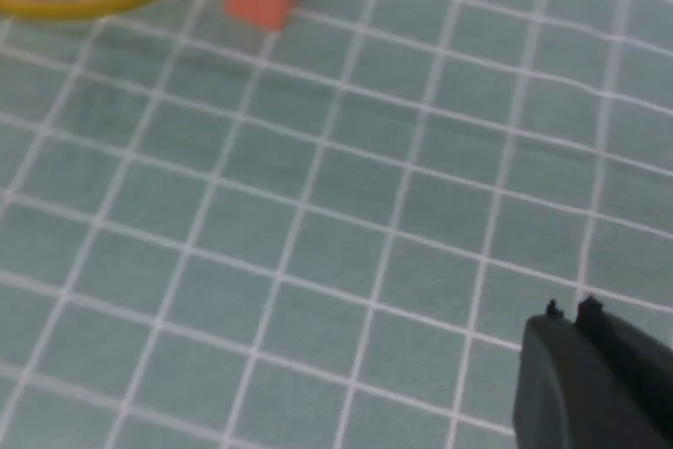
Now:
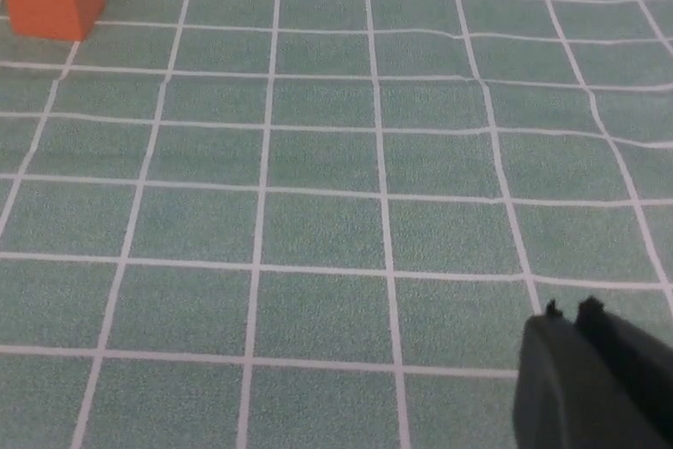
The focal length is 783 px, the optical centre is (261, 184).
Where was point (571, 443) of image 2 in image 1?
on the gripper
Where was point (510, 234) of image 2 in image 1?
hidden
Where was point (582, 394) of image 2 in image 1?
on the gripper
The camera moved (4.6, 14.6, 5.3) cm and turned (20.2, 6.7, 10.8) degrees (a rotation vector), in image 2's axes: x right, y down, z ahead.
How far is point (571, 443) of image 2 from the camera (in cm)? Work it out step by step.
In image 1: it moves with the camera, so can't triangulate
Estimated depth ~ 8.1 cm
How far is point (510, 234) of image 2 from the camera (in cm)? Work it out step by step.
In image 1: hidden, so can't triangulate
Estimated depth ~ 27.5 cm
